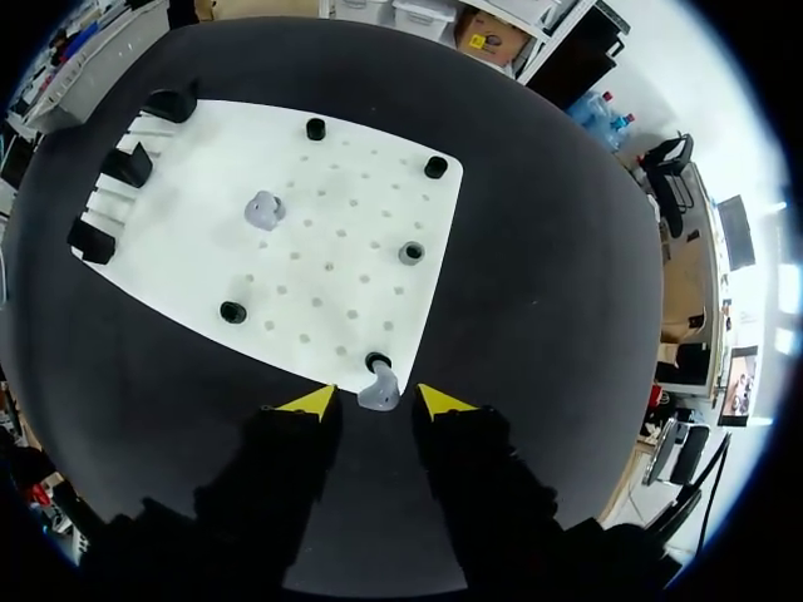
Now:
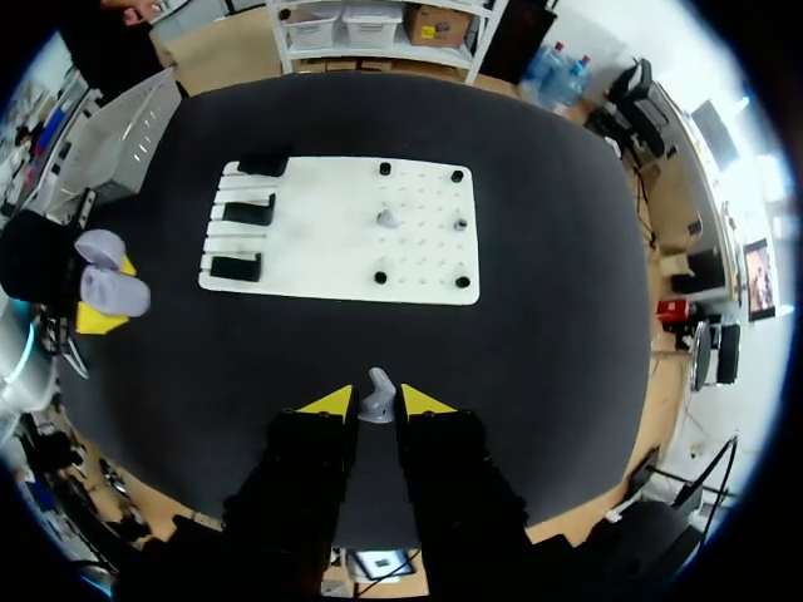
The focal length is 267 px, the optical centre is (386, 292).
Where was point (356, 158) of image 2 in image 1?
[288, 111]
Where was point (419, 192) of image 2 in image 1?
[361, 178]
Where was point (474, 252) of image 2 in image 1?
[422, 310]
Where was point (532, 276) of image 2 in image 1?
[513, 369]
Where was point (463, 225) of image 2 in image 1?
[416, 254]
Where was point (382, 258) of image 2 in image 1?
[249, 279]
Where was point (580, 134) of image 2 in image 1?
[622, 181]
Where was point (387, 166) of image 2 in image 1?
[318, 124]
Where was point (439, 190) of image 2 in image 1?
[397, 182]
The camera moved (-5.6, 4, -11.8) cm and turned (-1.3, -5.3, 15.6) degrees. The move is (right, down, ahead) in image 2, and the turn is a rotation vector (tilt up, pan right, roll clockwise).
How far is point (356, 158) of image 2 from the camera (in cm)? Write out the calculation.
Match in image 1: (288, 111)
Lens distortion: too large to triangulate
Depth ≈ 26.7 cm
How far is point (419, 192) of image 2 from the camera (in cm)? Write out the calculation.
Match in image 1: (361, 178)
Lens distortion: too large to triangulate
Depth ≈ 26.6 cm
